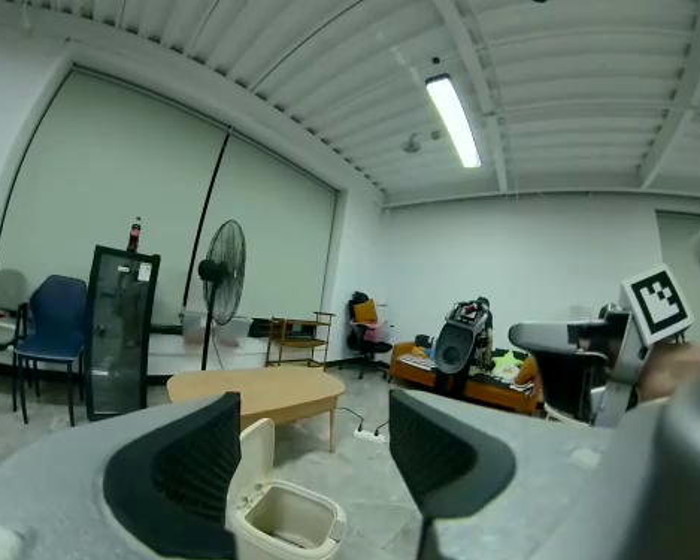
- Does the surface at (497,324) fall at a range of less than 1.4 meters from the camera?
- nope
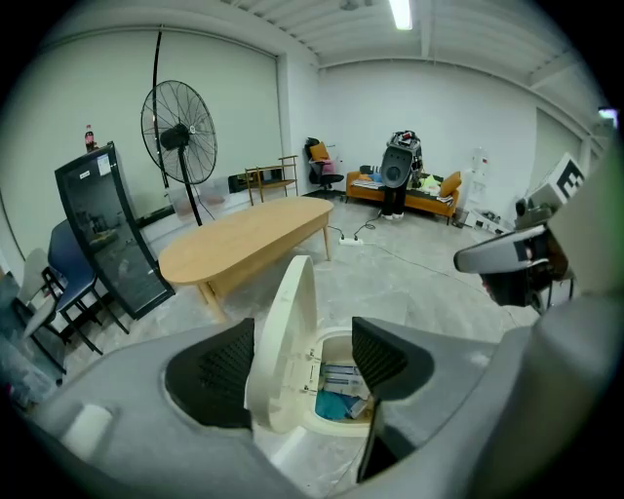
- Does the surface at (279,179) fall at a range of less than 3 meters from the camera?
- yep
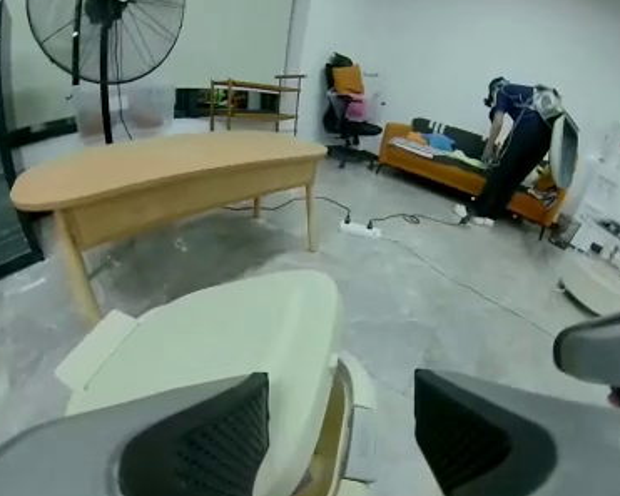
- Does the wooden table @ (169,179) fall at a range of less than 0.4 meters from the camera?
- nope
